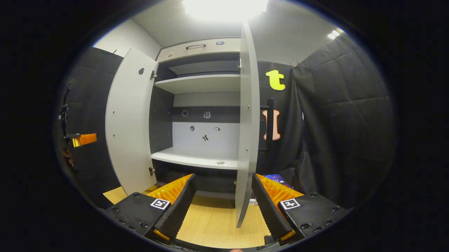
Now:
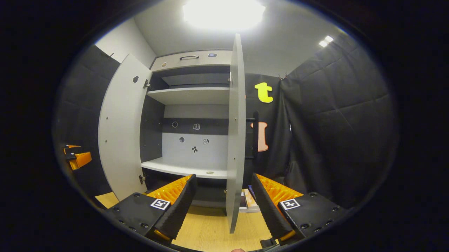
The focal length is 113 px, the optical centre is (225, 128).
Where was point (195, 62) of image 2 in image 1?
[202, 50]
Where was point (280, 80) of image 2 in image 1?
[292, 68]
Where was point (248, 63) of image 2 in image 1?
[259, 51]
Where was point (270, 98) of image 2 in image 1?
[283, 86]
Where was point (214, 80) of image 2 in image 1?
[224, 67]
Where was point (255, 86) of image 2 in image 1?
[266, 73]
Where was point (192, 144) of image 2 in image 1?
[203, 133]
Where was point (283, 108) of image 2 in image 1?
[295, 96]
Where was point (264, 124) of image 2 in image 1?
[277, 112]
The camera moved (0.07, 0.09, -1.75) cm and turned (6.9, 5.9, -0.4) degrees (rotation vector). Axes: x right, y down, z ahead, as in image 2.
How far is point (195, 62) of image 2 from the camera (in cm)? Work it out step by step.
Match in image 1: (202, 50)
Lens distortion: too large to triangulate
Estimated depth ≈ 46.2 cm
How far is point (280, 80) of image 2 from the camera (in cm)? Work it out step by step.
Match in image 1: (292, 68)
Lens distortion: too large to triangulate
Estimated depth ≈ 108.3 cm
